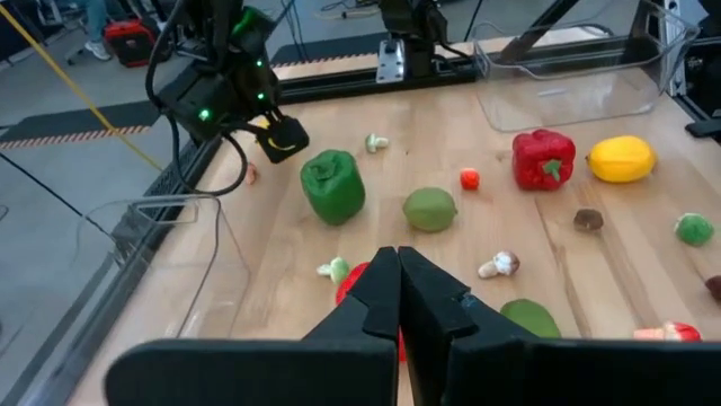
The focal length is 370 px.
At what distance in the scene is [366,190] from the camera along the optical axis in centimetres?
50.6

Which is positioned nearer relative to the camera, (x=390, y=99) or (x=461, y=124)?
(x=461, y=124)

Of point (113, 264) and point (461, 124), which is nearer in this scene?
point (113, 264)

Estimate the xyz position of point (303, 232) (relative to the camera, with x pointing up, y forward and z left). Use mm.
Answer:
(-34, 470, 77)

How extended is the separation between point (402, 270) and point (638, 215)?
425 millimetres

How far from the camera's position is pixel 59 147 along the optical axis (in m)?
2.805

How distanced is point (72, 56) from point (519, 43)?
5.456m

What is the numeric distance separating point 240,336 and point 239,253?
116 mm

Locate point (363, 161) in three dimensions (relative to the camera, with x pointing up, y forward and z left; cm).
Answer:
(6.8, 55.4, 0.0)

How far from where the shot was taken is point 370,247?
0.433m

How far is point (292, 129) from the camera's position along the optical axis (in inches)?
19.29

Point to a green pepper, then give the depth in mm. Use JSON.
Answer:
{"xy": [334, 185], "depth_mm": 420}

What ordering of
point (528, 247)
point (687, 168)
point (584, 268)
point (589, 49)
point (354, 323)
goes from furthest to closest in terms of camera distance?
point (589, 49)
point (687, 168)
point (528, 247)
point (584, 268)
point (354, 323)

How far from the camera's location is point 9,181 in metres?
2.522

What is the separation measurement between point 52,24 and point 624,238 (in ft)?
19.966

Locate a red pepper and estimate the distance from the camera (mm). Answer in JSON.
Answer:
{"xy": [542, 158], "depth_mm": 421}

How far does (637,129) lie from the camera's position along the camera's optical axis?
0.498 metres

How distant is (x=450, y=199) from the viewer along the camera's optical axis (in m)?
0.423

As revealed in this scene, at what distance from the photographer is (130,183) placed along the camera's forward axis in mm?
2265
